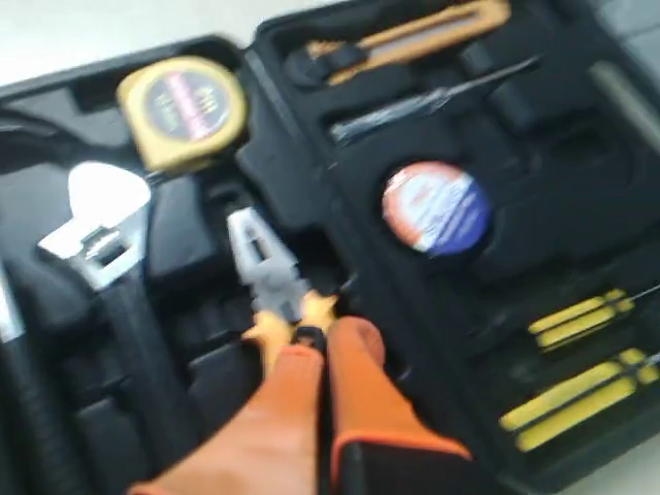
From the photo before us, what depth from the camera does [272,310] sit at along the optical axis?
0.756 ft

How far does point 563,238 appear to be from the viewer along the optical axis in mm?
260

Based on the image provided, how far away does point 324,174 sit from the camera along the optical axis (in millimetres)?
253

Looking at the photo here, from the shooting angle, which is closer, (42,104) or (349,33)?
(42,104)

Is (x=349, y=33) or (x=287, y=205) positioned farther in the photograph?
(x=349, y=33)

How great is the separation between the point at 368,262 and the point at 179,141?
0.108 meters

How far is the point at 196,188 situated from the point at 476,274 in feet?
0.471

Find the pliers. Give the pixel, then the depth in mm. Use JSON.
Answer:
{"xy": [266, 274], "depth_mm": 237}

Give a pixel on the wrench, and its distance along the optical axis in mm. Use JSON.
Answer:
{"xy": [99, 228], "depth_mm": 228}

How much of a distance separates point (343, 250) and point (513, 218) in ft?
0.301

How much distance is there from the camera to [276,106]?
0.267 metres

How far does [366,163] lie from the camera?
26.1cm

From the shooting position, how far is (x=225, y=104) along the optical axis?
0.851 feet

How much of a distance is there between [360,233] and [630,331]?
14.2 centimetres

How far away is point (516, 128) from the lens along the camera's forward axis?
0.295 m

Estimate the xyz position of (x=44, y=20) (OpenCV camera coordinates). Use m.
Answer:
(-0.173, -0.126, 0.313)

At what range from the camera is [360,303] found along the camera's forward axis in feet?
0.749

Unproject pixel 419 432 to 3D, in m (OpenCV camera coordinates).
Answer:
(0.013, 0.030, 0.075)

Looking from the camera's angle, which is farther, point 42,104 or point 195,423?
point 42,104
